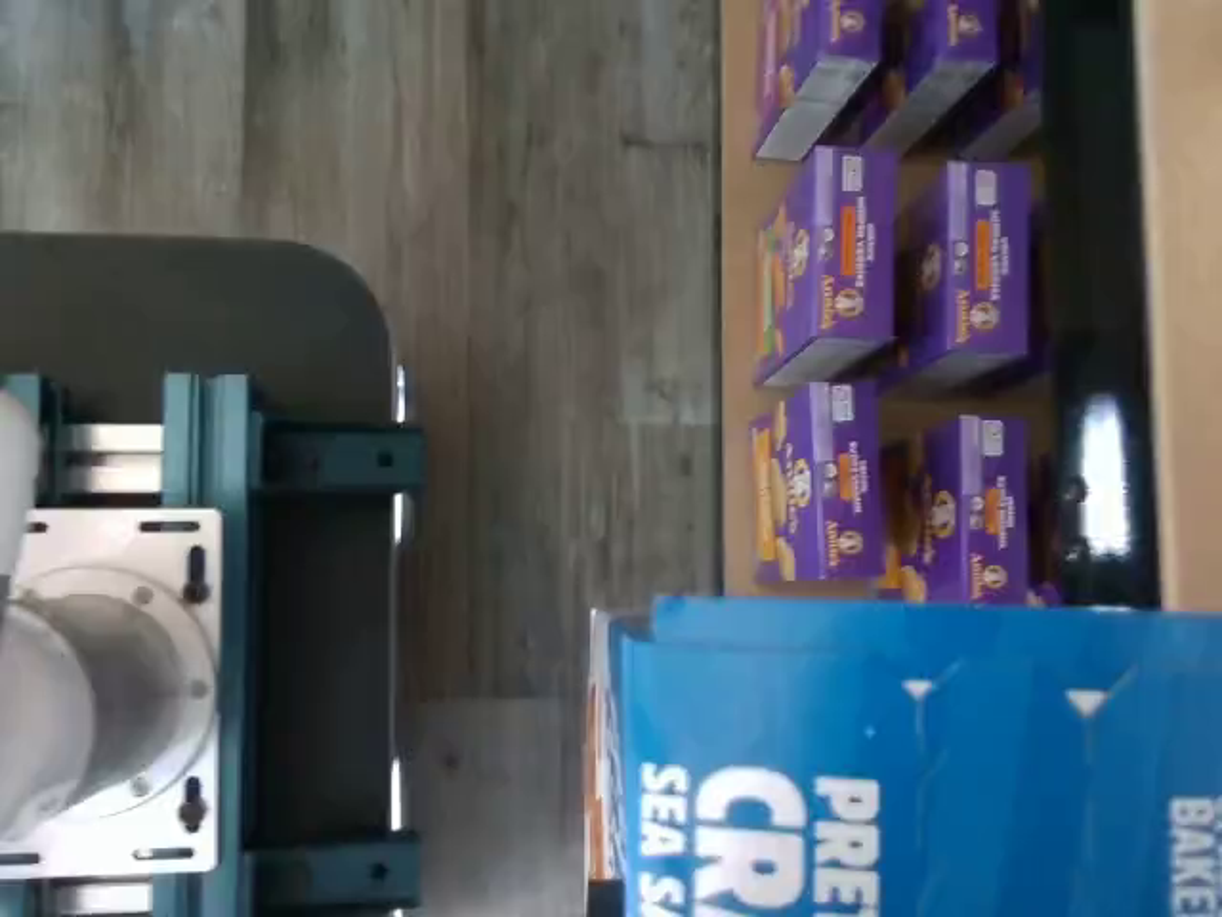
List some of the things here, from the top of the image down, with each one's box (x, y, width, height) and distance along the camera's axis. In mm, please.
purple snack box: [756, 0, 126, 160], 853 mm
purple snack box: [852, 0, 147, 153], 849 mm
purple snack box: [960, 0, 84, 160], 905 mm
purple snack box: [756, 147, 141, 237], 811 mm
purple snack box: [888, 162, 143, 228], 817 mm
purple snack box: [752, 382, 132, 201], 798 mm
purple snack box: [920, 415, 109, 191], 803 mm

